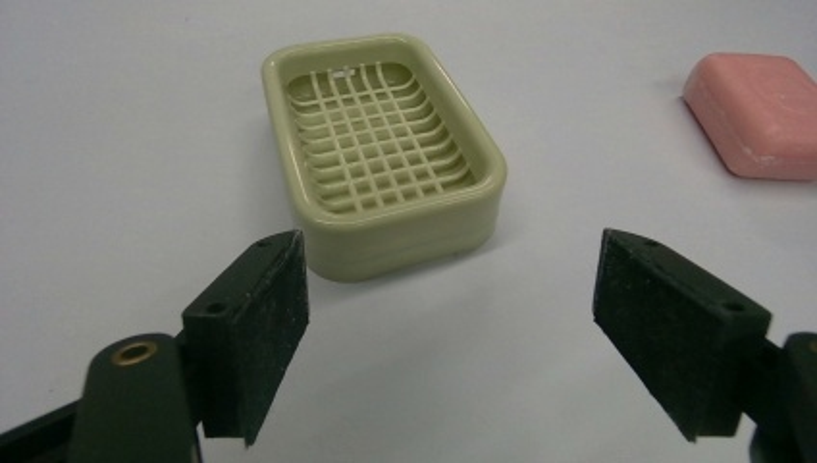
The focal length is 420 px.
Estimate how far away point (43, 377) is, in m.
0.139
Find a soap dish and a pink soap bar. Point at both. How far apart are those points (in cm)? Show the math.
Soap dish: at (392, 161), depth ≈ 18.8 cm
Pink soap bar: at (750, 91), depth ≈ 21.1 cm
Difference across the image ≈ 18.6 cm
Depth difference = 21.1 − 18.8 = 2.3 cm
Straight-line distance = √(difference across the image² + depth difference²) = √(18.6² + 2.3²) = 18.7 cm
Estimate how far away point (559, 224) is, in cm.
18.9
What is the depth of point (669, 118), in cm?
24.1
